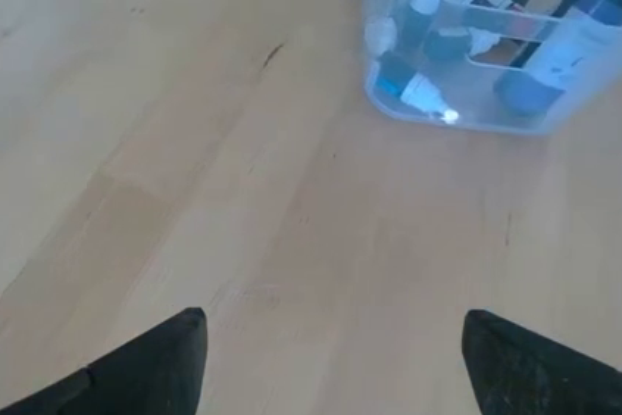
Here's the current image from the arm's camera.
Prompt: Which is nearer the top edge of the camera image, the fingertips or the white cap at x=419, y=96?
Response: The white cap at x=419, y=96

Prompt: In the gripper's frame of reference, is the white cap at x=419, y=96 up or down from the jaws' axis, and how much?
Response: 51 millimeters up

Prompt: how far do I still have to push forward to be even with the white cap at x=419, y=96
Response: 188 millimeters

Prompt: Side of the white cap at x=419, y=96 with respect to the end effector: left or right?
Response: Right

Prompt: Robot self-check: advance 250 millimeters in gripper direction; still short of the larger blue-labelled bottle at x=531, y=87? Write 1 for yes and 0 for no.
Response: 0

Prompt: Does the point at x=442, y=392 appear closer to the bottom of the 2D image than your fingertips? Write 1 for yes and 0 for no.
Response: 1

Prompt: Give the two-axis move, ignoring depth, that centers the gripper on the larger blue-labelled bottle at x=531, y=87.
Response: 118 millimeters to the right; 56 millimeters up

